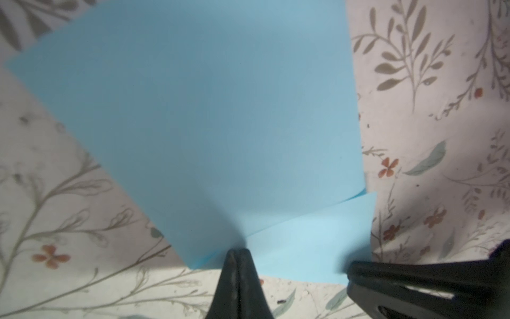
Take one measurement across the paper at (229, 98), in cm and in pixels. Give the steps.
Physical size ≈ 10.7 cm
Edge pixels: (96, 159), (350, 44)
Apparent size = √((350 - 96)² + (159 - 44)²) = 279 px
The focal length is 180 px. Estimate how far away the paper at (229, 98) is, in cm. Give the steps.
Distance = focal length · physical size / apparent size = 180 · 10.7 / 279 = 6.9 cm
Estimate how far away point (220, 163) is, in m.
0.077
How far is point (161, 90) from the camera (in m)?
0.064
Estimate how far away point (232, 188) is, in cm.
8.2
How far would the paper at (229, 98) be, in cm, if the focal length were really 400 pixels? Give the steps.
Distance = focal length · physical size / apparent size = 400 · 10.7 / 279 = 15.3 cm
